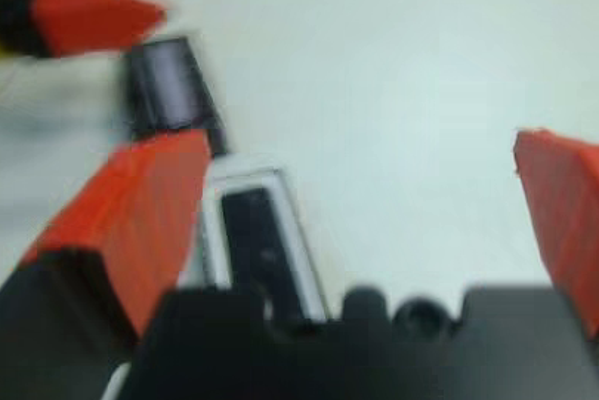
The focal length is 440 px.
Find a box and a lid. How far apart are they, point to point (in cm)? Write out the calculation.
Box: at (225, 242), depth ≈ 21.7 cm
Lid: at (172, 86), depth ≈ 27.3 cm
Difference in the image plane ≈ 10.1 cm
Depth difference = 27.3 - 21.7 = 5.6 cm
Straight-line distance = √(difference in the image plane² + depth difference²) = √(10.1² + 5.6²) = 11.5 cm
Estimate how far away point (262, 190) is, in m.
0.241
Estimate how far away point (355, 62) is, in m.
0.355
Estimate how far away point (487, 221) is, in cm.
26.4
